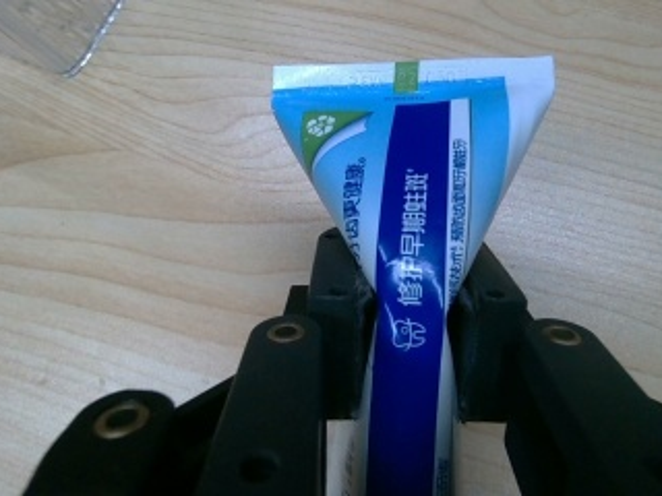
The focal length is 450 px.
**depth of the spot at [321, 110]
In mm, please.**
82 mm

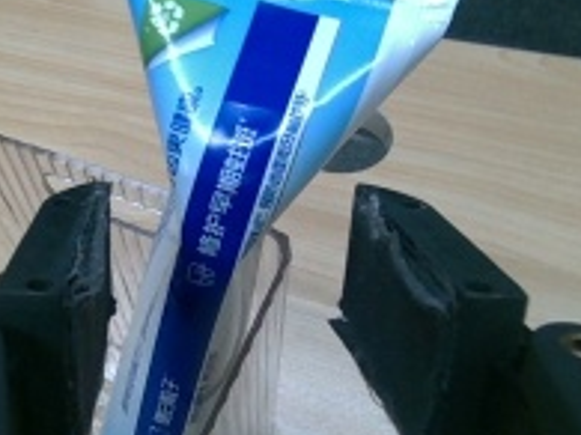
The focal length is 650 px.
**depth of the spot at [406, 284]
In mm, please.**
86 mm

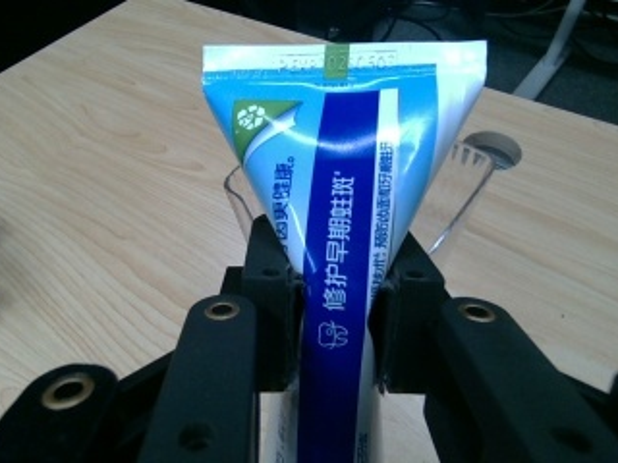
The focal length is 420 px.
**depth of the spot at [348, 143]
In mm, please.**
80 mm

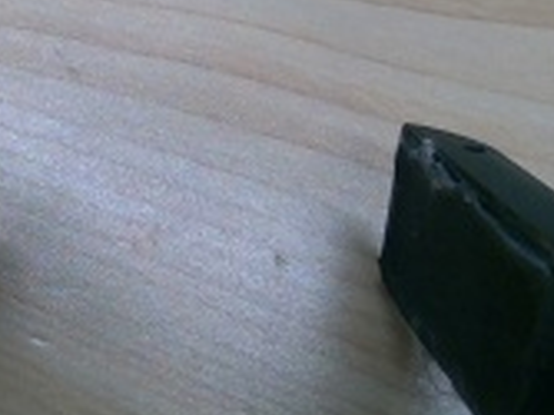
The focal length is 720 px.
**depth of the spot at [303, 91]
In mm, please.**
124 mm

